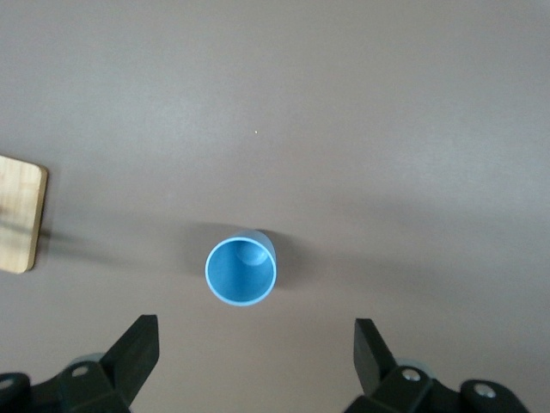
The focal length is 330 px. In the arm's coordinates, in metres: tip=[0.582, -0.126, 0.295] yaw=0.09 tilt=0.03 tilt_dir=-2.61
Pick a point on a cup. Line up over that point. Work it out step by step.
Cup: pixel (241, 272)
Going straight down, the gripper lands at: (276, 232)
Error right in the image ≈ -0.046 m
Error up in the image ≈ -0.049 m
Image right, in the arm's axes = (cos(yaw), sin(yaw)) = (cos(0.09), sin(0.09)) = (0.996, 0.090)
Image up, in the arm's axes = (-sin(yaw), cos(yaw)) = (-0.090, 0.996)
Move = error right × image right + error up × image up = -0.046 × (0.996, 0.090) + (-0.049) × (-0.090, 0.996) = (-0.041, -0.053) m
Target = tip + move = (0.582, -0.126) + (-0.041, -0.053) = (0.541, -0.179) m
Distance to move = √((-0.041)² + (-0.053)²) = 0.067 m
Lined up already (within 0.02 m)? 0.067 ≥ 0.02, so no
